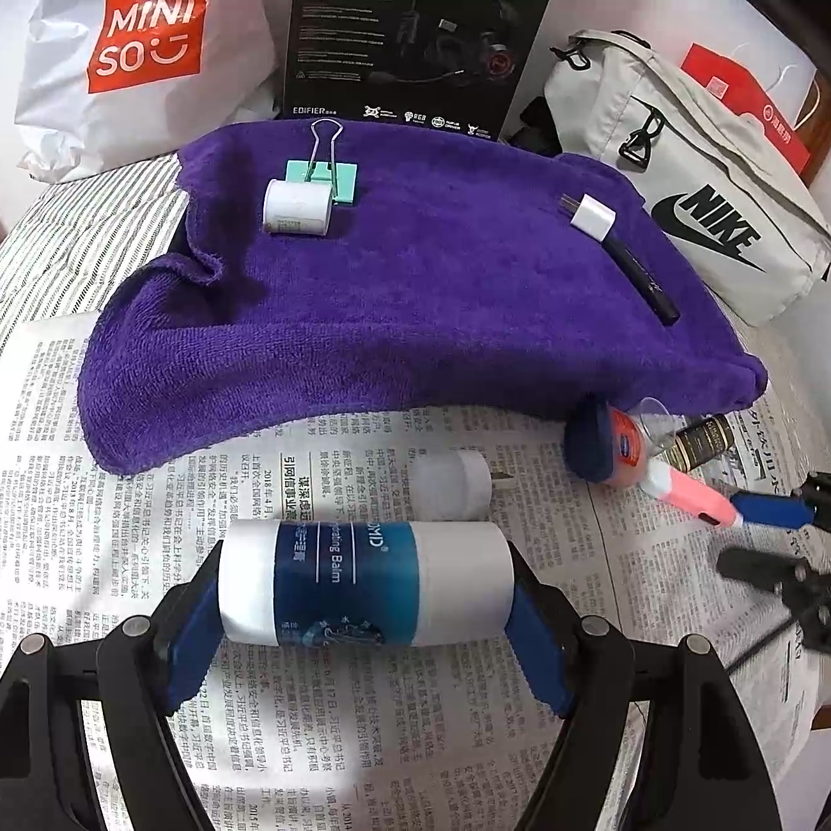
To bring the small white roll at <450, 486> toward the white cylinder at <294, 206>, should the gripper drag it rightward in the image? no
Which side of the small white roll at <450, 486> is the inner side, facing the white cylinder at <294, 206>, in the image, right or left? left
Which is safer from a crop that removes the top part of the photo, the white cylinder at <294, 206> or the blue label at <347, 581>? the blue label
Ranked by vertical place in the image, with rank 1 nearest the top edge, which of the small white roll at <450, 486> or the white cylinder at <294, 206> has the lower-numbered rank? the white cylinder
